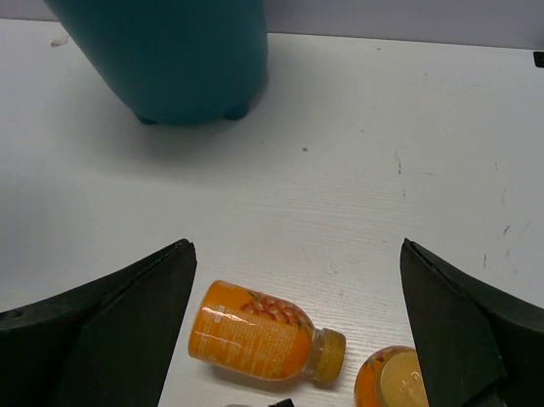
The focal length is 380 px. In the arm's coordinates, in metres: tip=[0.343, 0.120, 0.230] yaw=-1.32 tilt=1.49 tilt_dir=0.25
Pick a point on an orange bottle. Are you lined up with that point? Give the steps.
Orange bottle: at (252, 333)
Going straight down, the gripper lands at: (324, 356)
Gap right in the picture ≈ -0.051 m
Gap up in the picture ≈ 0.011 m
Picture right, in the arm's axes = (cos(yaw), sin(yaw)) = (cos(-1.32), sin(-1.32)) = (0.248, -0.969)
Picture up, in the arm's axes = (-sin(yaw), cos(yaw)) = (0.969, 0.248)
Move = gap right × picture right + gap up × picture up = -0.051 × (0.248, -0.969) + 0.011 × (0.969, 0.248) = (-0.002, 0.052) m
New position = tip + move = (0.343, 0.120) + (-0.002, 0.052) = (0.341, 0.172) m
Distance to move = √((-0.002)² + 0.052²) = 0.052 m
Lined up (within 0.02 m)? 0.052 ≥ 0.02, so no
